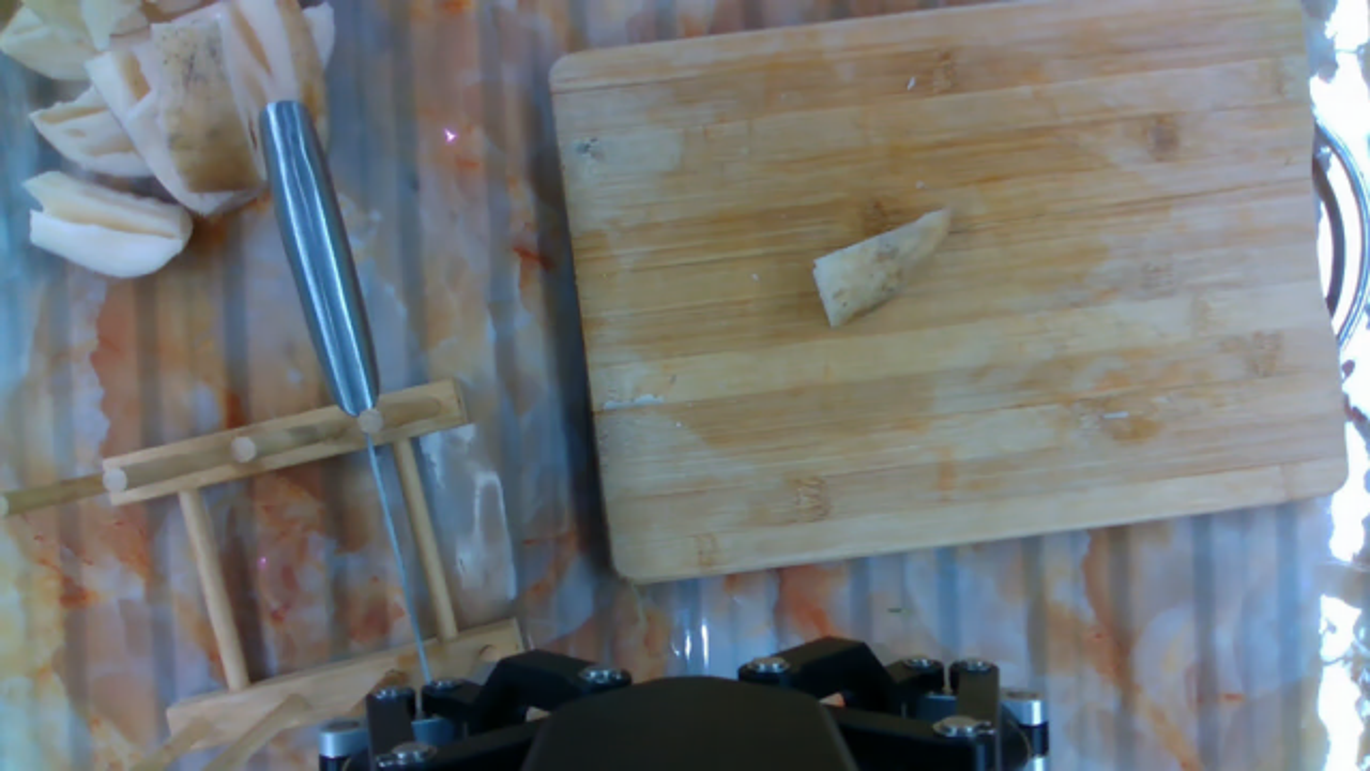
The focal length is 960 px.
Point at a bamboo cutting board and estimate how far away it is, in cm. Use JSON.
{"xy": [1028, 448], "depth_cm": 43.5}
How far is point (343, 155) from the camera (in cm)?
44.2
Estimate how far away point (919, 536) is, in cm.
43.5
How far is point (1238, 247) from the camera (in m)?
0.436
